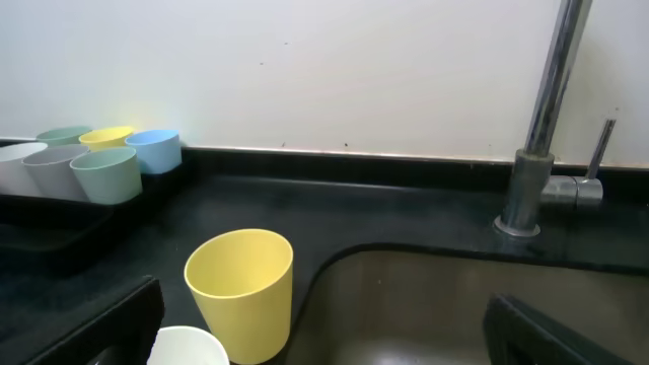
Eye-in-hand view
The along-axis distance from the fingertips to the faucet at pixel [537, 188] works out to 9.6 in.
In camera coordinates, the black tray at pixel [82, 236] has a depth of 13.8 in.
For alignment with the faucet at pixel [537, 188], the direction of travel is right.
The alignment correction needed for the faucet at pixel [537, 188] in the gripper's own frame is 8.8 in right and 3.7 in down.
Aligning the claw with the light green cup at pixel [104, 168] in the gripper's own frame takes 10.7 in left and 3.8 in down.
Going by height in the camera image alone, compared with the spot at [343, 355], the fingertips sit higher.
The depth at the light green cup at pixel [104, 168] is 15.8 in.
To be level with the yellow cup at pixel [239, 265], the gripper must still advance 5.6 in.
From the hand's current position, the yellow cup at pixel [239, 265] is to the left.
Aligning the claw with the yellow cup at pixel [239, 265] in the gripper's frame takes 2.8 in left and 4.5 in down.
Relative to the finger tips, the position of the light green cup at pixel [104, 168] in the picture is higher.
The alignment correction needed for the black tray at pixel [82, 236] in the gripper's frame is 10.3 in left and 5.4 in down.
